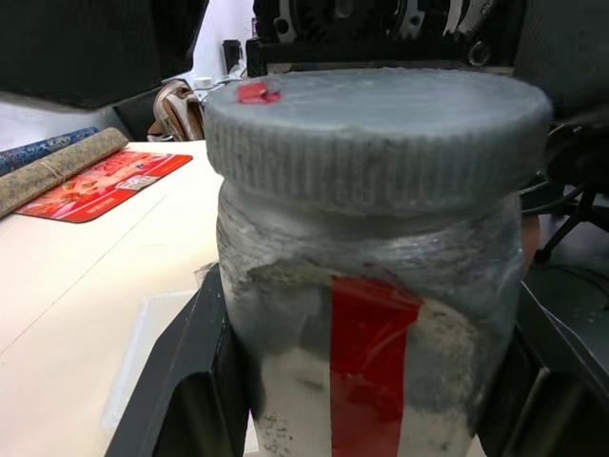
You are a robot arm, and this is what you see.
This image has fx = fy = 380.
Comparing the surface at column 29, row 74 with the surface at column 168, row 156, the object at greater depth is the surface at column 168, row 156.
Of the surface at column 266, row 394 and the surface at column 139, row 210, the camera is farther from the surface at column 139, row 210.
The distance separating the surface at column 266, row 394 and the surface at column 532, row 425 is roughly 0.04m.
